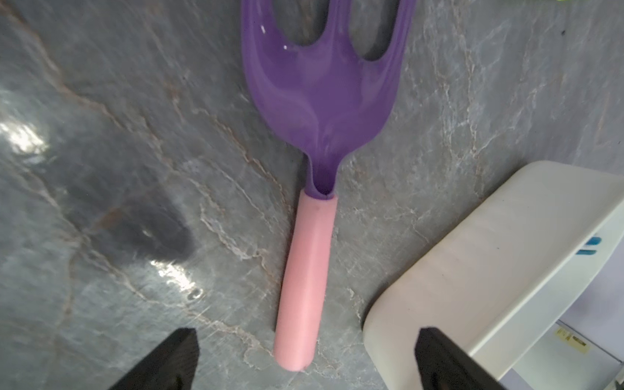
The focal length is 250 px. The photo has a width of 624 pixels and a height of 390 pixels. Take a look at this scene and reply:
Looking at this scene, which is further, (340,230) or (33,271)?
(340,230)

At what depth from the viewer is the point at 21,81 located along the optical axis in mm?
64

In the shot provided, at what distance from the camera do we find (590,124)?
0.857ft

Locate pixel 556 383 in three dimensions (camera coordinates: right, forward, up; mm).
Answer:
(468, 490, -340)

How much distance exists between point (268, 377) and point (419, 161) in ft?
0.566

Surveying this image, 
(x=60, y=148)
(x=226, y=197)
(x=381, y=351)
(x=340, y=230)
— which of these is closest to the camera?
(x=60, y=148)

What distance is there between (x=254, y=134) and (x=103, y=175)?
53 mm

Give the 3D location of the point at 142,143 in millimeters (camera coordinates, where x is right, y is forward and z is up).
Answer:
(-58, 82, 16)

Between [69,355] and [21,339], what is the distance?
18 millimetres

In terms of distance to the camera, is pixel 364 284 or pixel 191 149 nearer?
pixel 191 149

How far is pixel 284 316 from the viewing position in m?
0.140

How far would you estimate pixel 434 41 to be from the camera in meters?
0.124

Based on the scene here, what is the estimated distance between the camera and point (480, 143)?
17.9cm

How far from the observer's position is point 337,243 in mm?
150

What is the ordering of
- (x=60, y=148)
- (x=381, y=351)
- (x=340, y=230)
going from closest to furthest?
(x=60, y=148) → (x=340, y=230) → (x=381, y=351)

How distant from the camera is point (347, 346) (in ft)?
0.696

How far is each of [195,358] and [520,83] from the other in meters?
0.241

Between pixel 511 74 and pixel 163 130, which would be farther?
pixel 511 74

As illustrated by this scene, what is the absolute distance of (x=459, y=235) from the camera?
19.6 centimetres

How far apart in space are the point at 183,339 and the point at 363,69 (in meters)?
0.123

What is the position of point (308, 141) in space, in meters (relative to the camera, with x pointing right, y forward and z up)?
(-0.002, 0.106, 0.021)

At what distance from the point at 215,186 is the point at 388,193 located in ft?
0.329

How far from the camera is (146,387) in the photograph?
69 mm
